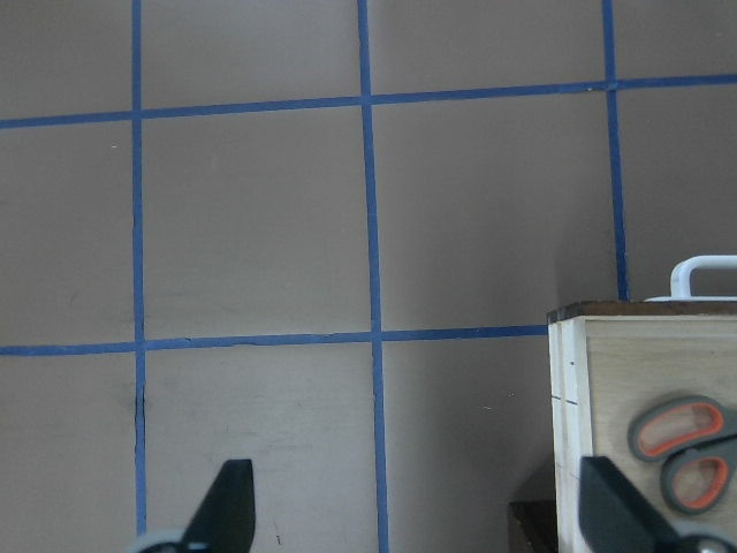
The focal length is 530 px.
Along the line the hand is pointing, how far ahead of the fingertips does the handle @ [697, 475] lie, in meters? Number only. 0.216
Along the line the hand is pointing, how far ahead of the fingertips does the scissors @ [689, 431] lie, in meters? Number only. 0.221
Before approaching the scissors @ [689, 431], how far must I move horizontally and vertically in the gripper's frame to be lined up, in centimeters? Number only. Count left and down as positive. (-22.0, 7.8)
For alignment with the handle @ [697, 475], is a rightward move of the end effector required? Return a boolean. True
